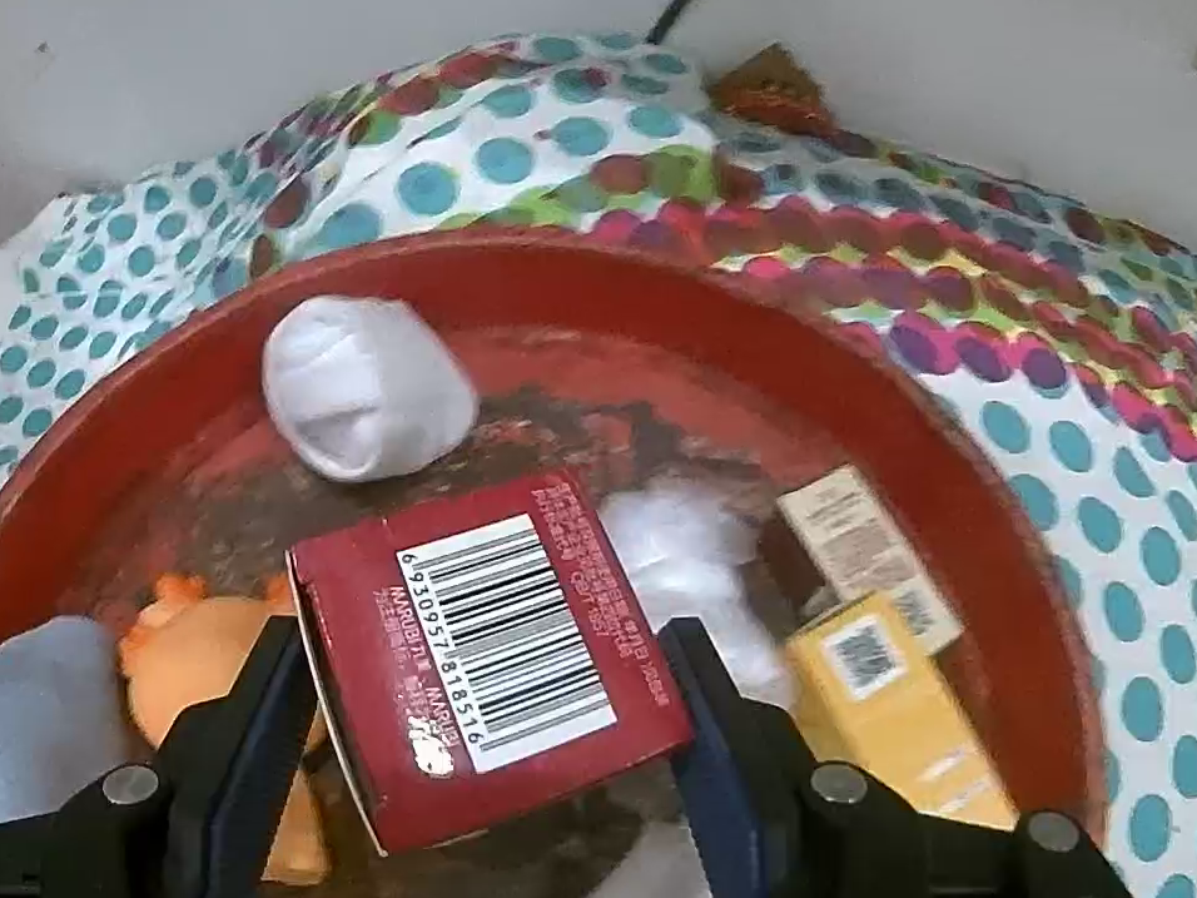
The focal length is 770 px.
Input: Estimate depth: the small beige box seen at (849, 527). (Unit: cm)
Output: 20.0cm from the camera.
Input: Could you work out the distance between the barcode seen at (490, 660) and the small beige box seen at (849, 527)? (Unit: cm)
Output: Somewhere around 14.4cm.
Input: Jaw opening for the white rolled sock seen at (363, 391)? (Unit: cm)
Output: Roughly 5.6cm.
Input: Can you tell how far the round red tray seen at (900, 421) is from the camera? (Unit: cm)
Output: Its depth is about 22.2cm.
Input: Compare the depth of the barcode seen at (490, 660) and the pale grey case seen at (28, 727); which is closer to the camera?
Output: The barcode is closest.
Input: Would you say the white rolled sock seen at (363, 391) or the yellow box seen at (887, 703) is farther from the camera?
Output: the white rolled sock
